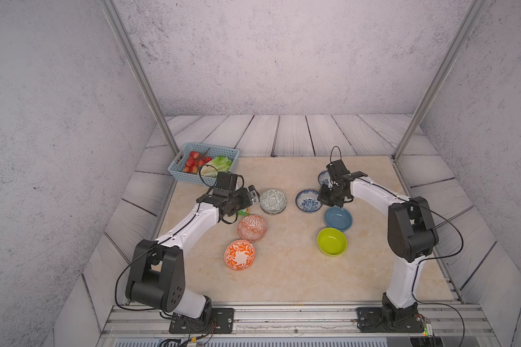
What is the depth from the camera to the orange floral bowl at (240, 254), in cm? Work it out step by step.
Physical size ≈ 11.0 cm
Edges: (240, 239), (240, 270)
Size in the image = 270 - 239 = 31 px
Focal length ≈ 230 px
Distance = focal length * physical size / size in the image = 230 * 11.0 / 31 = 81.6 cm
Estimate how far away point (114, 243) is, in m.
0.773
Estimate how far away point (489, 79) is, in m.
0.730
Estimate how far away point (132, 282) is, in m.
0.444
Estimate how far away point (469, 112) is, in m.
0.803
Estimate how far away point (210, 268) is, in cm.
86.7
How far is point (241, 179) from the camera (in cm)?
73.7
